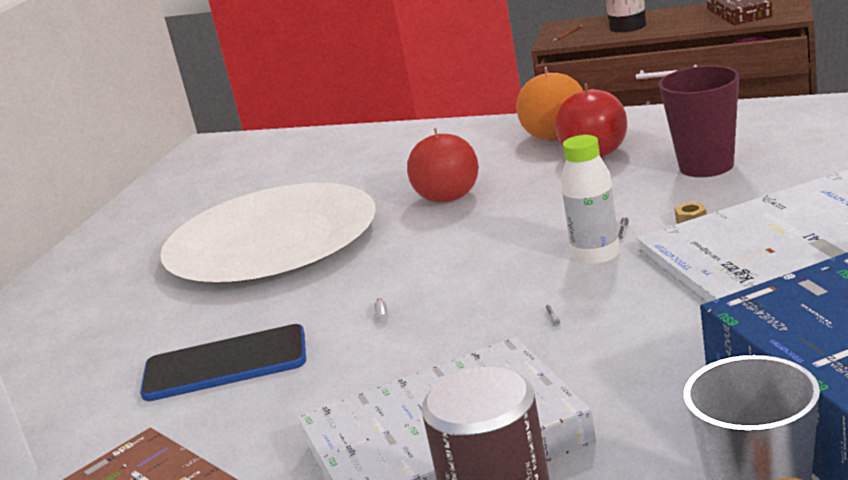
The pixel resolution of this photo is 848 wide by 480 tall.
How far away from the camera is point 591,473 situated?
2.633 feet

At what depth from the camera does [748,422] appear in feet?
2.397

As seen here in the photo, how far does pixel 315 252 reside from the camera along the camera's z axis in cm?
117.9

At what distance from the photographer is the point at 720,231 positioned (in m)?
1.055

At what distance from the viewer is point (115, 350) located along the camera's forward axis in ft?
3.585

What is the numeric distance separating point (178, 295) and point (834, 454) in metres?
0.674

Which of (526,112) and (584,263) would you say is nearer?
(584,263)

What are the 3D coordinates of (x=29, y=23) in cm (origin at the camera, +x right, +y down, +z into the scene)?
(-43.5, -23.8, 132.0)

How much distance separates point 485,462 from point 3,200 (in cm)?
79.0

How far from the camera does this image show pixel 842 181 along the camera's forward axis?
1.099 meters

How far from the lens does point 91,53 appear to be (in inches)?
55.99

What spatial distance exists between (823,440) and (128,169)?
100.1cm

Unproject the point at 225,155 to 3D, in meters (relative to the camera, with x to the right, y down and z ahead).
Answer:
(-0.252, -0.107, 1.521)

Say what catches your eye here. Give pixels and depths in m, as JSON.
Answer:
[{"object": "phone", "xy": [223, 362], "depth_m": 1.017}, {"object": "cup", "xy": [702, 118], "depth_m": 1.157}]

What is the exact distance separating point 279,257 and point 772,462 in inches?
25.23

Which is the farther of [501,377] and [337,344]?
[337,344]

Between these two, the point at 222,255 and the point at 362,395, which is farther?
the point at 222,255

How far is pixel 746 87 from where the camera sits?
2.734 metres
